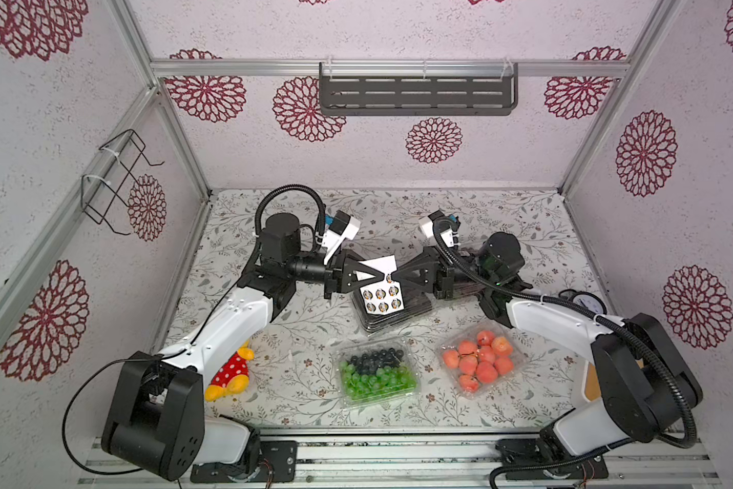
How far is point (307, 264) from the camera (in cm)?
67.2
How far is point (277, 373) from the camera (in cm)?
87.1
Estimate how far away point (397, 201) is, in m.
1.217
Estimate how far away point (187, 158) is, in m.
1.140
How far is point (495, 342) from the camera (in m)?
0.861
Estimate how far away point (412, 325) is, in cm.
94.5
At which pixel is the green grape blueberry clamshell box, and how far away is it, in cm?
(368, 373), 83.0 cm
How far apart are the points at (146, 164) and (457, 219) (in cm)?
71.9
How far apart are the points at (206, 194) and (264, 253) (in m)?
0.732
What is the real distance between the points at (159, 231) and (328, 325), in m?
0.526
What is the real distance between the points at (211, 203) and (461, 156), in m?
0.814
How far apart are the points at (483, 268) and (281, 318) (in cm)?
52.6
